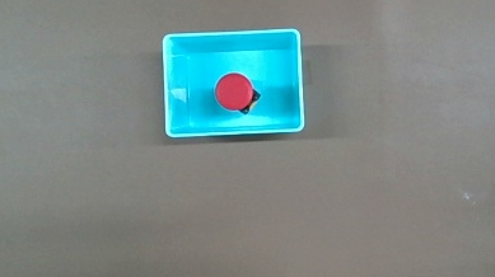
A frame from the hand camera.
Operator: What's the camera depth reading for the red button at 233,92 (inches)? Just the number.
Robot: 20
